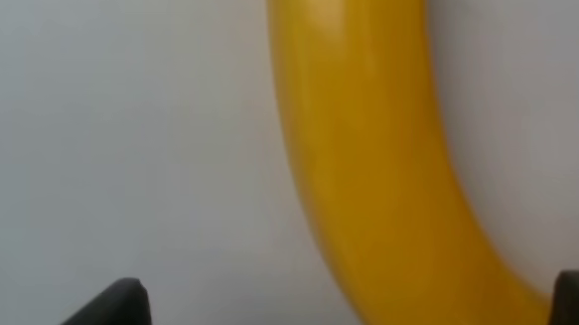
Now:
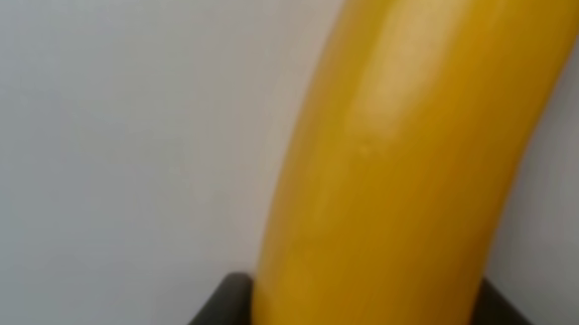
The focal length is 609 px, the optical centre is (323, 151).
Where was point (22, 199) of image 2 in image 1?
[133, 182]
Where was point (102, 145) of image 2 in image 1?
[186, 137]
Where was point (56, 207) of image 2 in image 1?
[157, 186]
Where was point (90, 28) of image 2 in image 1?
[171, 53]
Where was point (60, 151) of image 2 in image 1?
[157, 144]
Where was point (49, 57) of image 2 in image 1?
[145, 77]
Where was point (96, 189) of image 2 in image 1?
[184, 171]
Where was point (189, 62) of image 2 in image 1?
[243, 71]
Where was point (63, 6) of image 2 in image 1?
[152, 39]
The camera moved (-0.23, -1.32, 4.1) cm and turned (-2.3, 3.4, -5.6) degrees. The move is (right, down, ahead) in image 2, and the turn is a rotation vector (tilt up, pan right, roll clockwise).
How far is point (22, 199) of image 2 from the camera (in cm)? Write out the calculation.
Match in image 1: (133, 182)
Lens distortion: small
With the camera's turn undone = (133, 182) rotated by (2.3, -3.4, 5.6) degrees = (92, 137)
Disparity in x = 92 - 22 = 70 px
Pixels from centre = 92 - 323 = -231 px
Depth = (focal length × move right - pixels from centre × move ahead) / disparity = (609 × (-0.23) - (-231) × 4.1) / 70 = (-140.07 - (-947.1)) / 70 = 807.03 / 70 = 11.5 cm
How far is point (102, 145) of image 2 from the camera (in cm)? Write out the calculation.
Match in image 1: (186, 137)
Lens distortion: small
With the camera's turn undone = (186, 137) rotated by (2.3, -3.4, 5.6) degrees = (150, 97)
Disparity in x = 150 - 102 = 48 px
Pixels from centre = 150 - 323 = -173 px
Depth = (focal length × move right - pixels from centre × move ahead) / disparity = (609 × (-0.23) - (-173) × 4.1) / 48 = (-140.07 - (-709.3)) / 48 = 569.23 / 48 = 11.9 cm
